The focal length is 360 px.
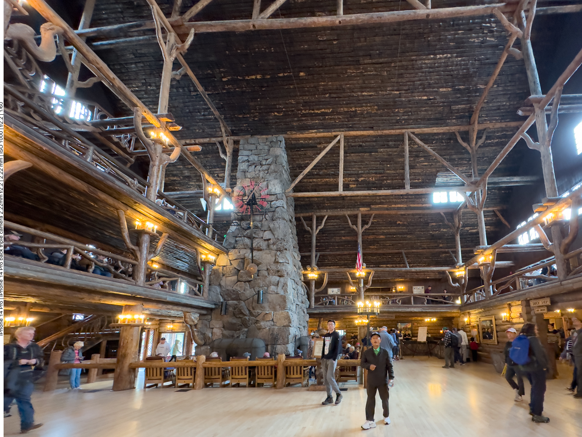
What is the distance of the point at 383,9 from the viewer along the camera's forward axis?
10901 millimetres

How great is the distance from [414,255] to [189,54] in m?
15.7

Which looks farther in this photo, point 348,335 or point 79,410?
point 348,335

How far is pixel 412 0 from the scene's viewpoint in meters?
8.46

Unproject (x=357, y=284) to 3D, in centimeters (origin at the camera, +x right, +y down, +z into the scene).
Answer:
(351, 347, 1884)

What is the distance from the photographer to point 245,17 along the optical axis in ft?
36.9

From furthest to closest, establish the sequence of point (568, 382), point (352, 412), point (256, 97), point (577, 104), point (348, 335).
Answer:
point (348, 335)
point (256, 97)
point (577, 104)
point (568, 382)
point (352, 412)

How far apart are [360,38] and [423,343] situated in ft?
52.5

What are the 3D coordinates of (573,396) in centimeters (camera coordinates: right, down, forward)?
(553, 348, 703)

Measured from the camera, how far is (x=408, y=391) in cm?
813

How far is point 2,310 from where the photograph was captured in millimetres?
3699

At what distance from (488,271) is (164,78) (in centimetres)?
1274

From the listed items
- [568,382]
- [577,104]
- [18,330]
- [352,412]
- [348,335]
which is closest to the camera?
[18,330]

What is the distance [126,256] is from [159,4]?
815 centimetres

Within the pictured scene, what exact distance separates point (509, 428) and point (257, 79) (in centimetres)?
1185

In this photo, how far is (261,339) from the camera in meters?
11.5

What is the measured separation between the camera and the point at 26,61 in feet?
33.2

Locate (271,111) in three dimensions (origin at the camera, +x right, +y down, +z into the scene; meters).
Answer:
(-0.77, -4.13, 13.88)

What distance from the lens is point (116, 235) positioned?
34.9 feet

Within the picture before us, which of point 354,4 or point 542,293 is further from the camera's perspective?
point 354,4

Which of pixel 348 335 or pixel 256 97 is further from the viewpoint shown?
pixel 348 335

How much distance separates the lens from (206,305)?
11.5 m

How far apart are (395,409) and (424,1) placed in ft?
36.1
